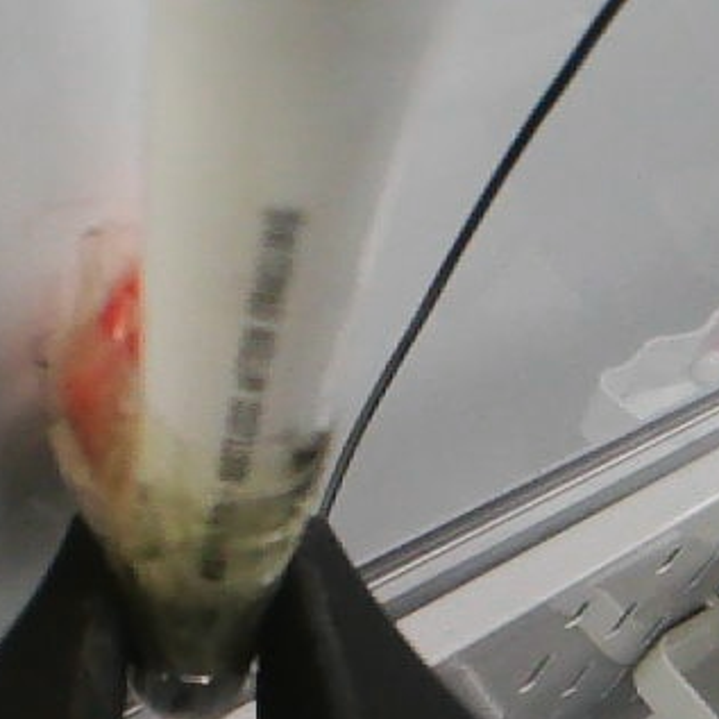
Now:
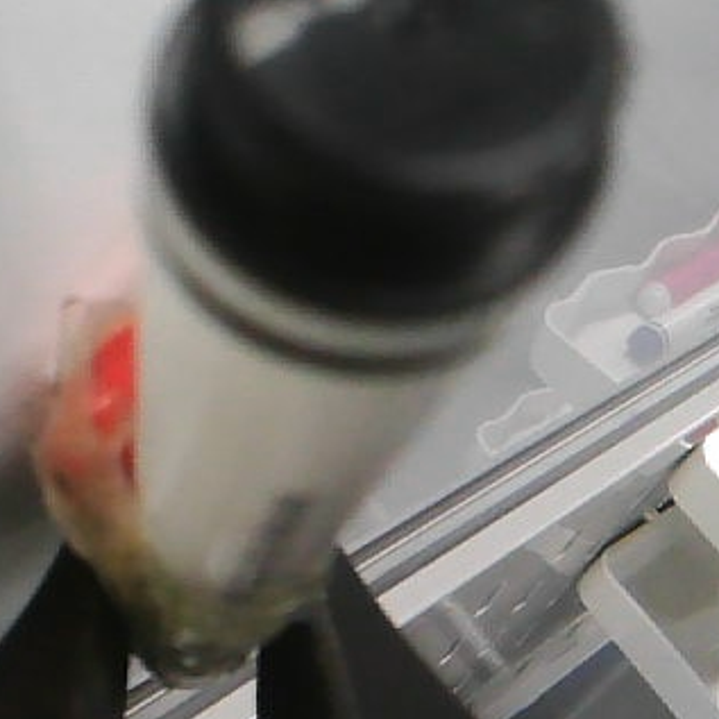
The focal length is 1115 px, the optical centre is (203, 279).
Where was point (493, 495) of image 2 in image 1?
[522, 515]
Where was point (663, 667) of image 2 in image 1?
out of view
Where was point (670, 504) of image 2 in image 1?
out of view
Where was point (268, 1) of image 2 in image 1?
out of view
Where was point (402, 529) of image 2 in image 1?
[420, 542]
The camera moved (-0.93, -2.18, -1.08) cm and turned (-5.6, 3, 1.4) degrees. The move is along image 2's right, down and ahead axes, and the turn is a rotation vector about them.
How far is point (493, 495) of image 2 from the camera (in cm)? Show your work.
In image 1: (522, 515)
Lens distortion: small
Corrected for the turn = (522, 515) rotated by (5.6, -3, -1.4) degrees = (460, 394)
Shift in y = 394 - 495 = -101 px
Pixels from centre = 394 - 279 = 115 px
Depth = (focal length × move down - pixels from centre × move ahead) / shift = (1115 × (-2.18) - 115 × (-1.08)) / (-101) = (-2430.7 - (-124.2)) / (-101) = -2306.5 / (-101) = 22.8 cm
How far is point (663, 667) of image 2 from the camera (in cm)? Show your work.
In image 1: out of view, so can't triangulate
Estimated depth ≈ 45.8 cm
